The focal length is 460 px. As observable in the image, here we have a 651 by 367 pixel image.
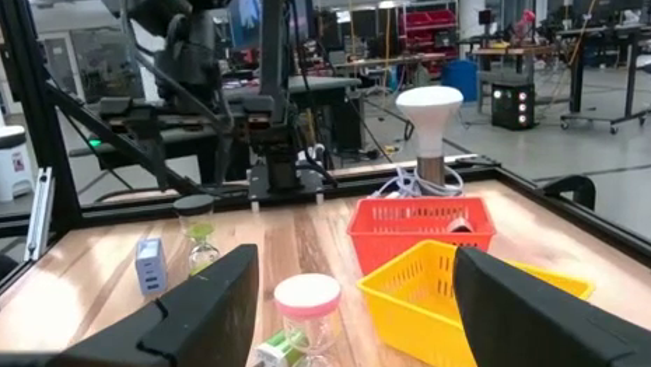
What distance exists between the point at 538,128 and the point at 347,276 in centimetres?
417.9

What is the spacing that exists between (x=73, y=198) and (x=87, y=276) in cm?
21.9

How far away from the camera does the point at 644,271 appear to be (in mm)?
472

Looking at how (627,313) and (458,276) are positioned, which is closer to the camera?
(458,276)

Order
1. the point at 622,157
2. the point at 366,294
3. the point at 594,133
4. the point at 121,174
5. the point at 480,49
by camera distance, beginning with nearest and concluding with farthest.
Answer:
the point at 366,294 < the point at 121,174 < the point at 622,157 < the point at 594,133 < the point at 480,49

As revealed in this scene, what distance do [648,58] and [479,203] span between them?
4941 mm

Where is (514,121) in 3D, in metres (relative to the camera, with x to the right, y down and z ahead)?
(1.657, -0.546, 4.035)

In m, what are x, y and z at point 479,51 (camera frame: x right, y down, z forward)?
(1.466, -1.260, 4.380)

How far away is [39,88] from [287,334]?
0.605 metres

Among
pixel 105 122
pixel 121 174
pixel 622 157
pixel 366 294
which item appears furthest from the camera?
pixel 622 157

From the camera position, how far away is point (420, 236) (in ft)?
1.550

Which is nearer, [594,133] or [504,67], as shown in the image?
[594,133]

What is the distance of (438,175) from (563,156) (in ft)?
9.986

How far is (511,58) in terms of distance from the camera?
446.7cm

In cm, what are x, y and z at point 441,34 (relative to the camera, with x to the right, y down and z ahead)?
(110.4, -141.8, 437.2)

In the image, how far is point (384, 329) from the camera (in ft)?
1.265

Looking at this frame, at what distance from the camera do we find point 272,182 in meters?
0.770

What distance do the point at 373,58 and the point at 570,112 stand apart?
1.887 meters

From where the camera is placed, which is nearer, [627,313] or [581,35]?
[627,313]

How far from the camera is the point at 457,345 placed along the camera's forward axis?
0.332 meters

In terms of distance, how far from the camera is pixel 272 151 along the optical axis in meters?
0.749

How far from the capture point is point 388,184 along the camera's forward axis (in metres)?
0.680

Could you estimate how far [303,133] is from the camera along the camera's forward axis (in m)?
0.752
